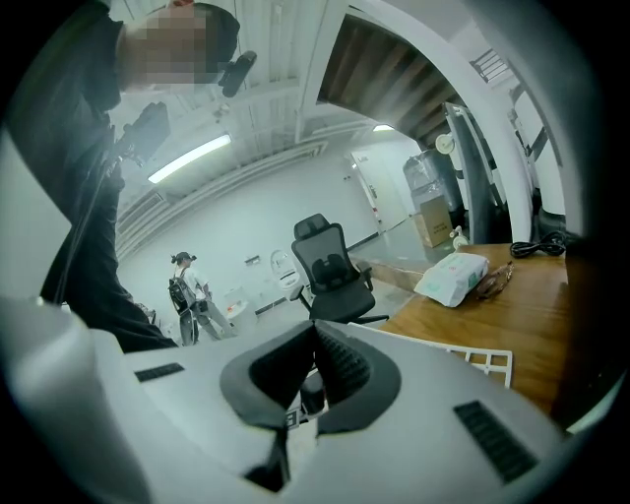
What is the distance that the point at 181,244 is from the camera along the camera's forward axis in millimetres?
2495

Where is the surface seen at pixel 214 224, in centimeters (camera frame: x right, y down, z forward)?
(-198.7, -52.8, 263.9)

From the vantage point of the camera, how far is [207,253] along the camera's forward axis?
2.62 metres

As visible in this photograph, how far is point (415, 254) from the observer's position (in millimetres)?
1541

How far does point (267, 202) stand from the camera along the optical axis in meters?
2.85

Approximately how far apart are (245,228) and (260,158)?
1479 millimetres

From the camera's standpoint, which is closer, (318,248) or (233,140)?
(318,248)

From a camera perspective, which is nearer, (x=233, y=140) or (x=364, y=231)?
(x=233, y=140)

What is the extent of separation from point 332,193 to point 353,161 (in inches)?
39.51

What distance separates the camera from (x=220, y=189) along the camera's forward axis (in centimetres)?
256.6

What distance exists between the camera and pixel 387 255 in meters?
1.97

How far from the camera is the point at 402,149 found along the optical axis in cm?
341.4

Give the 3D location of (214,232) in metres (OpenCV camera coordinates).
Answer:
(-1.979, -0.369, 2.641)

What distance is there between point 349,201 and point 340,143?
1.53 m

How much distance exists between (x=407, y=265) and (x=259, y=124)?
2850mm

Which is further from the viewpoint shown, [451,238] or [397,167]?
[397,167]

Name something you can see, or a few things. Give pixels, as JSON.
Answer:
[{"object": "person", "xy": [187, 294]}]

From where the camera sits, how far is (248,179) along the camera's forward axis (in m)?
2.68
